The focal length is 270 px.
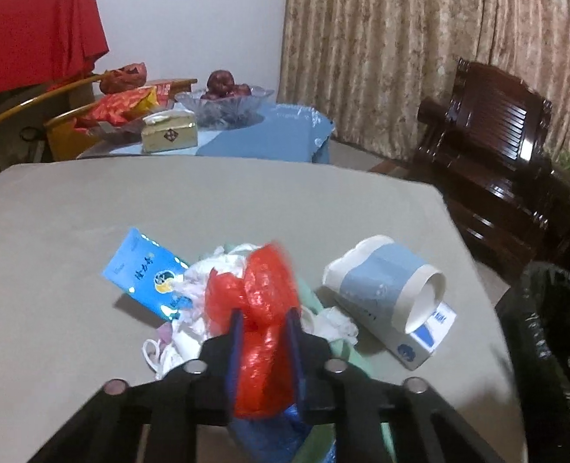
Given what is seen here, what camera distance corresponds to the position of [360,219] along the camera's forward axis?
347 mm

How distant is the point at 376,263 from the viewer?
18.2 cm

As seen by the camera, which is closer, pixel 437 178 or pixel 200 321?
pixel 200 321

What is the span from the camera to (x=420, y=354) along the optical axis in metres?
0.170

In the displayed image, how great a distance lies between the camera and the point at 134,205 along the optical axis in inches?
13.32

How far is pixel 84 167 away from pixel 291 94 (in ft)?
7.207

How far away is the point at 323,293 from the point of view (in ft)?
0.794

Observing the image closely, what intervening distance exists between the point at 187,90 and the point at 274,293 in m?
1.435

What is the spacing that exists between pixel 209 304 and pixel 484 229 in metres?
1.290

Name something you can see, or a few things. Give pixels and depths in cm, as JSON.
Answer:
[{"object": "blue packet", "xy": [145, 275], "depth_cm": 18.5}, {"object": "grey table", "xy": [46, 255], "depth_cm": 24.2}, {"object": "small white-and-blue box", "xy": [429, 334], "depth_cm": 17.4}, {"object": "tipped paper cup", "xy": [386, 288], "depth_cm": 16.5}, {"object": "crumpled red bag", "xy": [259, 299], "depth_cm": 12.1}]

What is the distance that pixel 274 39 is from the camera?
76.85 inches

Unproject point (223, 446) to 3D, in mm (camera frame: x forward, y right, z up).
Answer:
(128, -38, -140)

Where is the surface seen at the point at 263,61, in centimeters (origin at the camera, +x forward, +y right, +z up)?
(201.0, -15.6, 150.7)

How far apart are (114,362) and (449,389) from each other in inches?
11.03

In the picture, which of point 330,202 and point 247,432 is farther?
point 330,202

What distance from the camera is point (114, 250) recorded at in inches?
10.42

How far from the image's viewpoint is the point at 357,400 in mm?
61

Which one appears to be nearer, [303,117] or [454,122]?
[303,117]
